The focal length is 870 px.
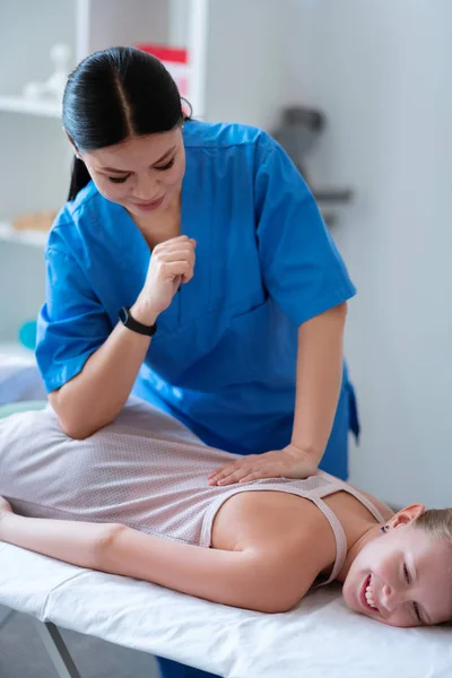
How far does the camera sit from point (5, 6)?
2.79 meters

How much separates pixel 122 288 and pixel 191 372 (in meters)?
0.21

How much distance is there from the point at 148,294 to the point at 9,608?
0.52 m

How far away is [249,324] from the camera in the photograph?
5.11 feet

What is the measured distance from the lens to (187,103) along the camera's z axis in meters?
1.54

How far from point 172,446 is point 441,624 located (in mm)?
535

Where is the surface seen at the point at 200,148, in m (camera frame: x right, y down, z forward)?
(-0.04, -0.33, 1.50)

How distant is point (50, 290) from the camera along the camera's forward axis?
60.1 inches

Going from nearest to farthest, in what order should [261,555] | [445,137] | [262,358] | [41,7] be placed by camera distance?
[261,555] → [262,358] → [445,137] → [41,7]

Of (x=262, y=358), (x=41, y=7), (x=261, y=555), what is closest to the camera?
(x=261, y=555)

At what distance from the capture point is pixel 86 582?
4.09 ft

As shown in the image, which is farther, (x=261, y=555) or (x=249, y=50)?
(x=249, y=50)

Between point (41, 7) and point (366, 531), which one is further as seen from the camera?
point (41, 7)

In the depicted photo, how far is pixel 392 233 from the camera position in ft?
8.19

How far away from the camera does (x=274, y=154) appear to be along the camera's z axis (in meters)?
1.49

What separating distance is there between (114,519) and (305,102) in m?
1.60

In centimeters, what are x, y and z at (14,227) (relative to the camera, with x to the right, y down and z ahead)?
(-65, -34, 266)

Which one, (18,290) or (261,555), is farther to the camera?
(18,290)

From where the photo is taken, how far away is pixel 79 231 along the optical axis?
58.4 inches

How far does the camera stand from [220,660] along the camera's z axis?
1.08m

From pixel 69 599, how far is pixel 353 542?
0.44m

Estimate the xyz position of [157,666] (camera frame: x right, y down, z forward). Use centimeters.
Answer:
(-9, 45, 120)

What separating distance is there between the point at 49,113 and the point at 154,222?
1.17 metres
